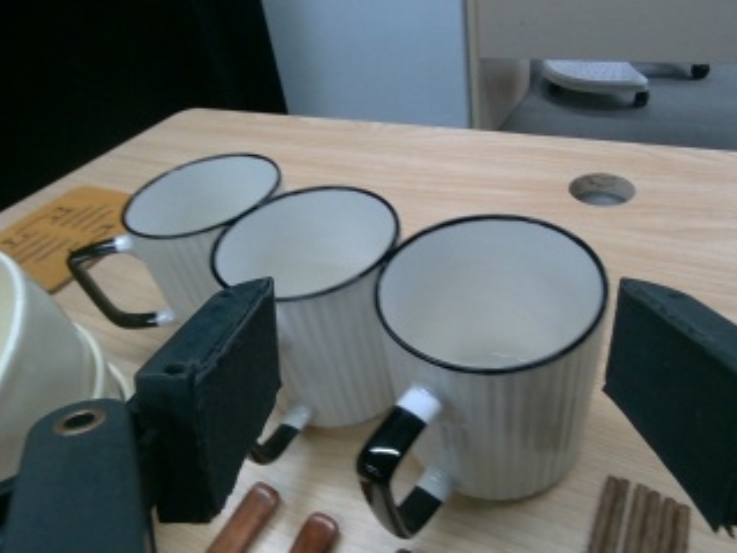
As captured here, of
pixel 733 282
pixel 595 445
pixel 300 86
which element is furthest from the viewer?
pixel 300 86

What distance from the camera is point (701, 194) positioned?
360 mm

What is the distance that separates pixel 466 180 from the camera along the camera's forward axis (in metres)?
0.430

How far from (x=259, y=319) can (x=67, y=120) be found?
1.520 m

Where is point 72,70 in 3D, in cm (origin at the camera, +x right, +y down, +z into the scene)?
(-75.0, -52.6, 131.3)

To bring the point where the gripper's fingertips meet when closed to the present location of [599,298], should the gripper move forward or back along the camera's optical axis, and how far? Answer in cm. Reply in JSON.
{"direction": "forward", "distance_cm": 6.1}

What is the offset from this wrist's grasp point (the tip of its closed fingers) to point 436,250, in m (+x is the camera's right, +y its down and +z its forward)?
(0.015, -0.018, 0.110)

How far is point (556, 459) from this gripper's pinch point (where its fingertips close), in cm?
12.4

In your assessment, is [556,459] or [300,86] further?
[300,86]

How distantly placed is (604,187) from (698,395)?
0.359 metres

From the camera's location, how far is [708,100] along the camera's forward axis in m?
1.690

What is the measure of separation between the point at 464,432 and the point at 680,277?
207mm

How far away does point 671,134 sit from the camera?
1559 millimetres

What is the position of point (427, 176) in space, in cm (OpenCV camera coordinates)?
(5.3, -9.0, 44.6)

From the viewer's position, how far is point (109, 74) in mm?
1387

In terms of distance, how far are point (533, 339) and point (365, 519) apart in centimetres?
11.3

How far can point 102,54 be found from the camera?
1.359 m

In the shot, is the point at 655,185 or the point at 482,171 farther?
the point at 482,171

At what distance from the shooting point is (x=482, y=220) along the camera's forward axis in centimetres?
21.8

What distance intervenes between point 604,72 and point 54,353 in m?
2.009

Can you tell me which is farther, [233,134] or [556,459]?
[233,134]

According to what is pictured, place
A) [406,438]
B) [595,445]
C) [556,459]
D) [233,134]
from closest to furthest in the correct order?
[406,438], [556,459], [595,445], [233,134]

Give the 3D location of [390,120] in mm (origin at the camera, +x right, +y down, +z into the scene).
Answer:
(80, -552, 1771)

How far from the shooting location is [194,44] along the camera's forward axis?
1.514m

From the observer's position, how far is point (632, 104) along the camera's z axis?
5.758 ft

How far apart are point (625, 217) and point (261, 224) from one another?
261 mm

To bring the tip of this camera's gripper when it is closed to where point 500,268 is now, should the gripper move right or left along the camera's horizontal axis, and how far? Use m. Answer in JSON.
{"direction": "right", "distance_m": 0.045}
